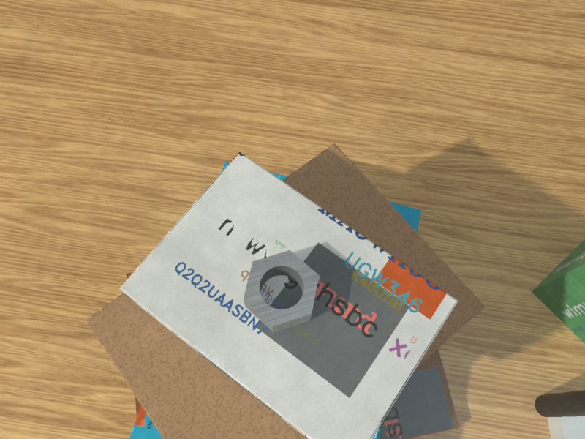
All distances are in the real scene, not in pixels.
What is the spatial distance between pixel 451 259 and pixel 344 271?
6.96 inches

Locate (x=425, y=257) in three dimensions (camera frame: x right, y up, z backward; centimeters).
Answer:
(6.4, -1.8, -25.8)

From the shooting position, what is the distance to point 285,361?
20.2 centimetres

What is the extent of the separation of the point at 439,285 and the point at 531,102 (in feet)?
0.769

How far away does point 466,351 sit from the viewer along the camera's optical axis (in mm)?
345

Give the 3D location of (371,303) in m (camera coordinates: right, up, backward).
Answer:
(0.031, -0.033, -0.210)

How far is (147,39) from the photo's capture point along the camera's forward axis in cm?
42.7

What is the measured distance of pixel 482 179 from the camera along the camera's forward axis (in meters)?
0.390

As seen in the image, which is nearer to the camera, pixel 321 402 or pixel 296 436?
pixel 321 402

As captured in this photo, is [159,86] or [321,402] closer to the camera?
[321,402]

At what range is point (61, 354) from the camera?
0.338 m

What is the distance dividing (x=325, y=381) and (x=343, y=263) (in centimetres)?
4.7

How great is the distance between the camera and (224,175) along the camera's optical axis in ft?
0.750

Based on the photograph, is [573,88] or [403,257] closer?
[403,257]

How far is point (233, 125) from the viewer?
0.401 meters

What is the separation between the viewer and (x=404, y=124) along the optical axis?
0.405 m

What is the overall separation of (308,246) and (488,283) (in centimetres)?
19.4
